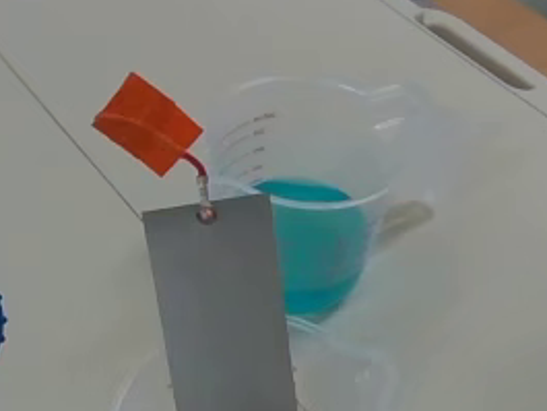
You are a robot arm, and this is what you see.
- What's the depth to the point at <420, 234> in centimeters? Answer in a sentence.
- The point at <420, 234> sits 43.8 cm from the camera.
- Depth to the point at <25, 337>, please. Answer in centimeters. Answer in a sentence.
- Measured from the camera, the point at <25, 337> is 37.8 cm away.
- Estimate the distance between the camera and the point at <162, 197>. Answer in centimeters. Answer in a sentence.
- The point at <162, 197> sits 44.4 cm from the camera.
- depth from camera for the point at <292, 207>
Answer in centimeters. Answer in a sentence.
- The camera sees the point at <292, 207> at a depth of 34.9 cm.
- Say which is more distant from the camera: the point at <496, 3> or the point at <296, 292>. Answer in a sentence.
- As for the point at <496, 3> and the point at <296, 292>, the farther away is the point at <496, 3>.
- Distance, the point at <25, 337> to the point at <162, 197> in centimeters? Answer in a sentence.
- The segment joining the point at <25, 337> and the point at <162, 197> has a length of 10.9 cm.
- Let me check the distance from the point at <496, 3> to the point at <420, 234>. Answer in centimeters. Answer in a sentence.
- The estimated distance from the point at <420, 234> to the point at <496, 3> is 76.8 cm.
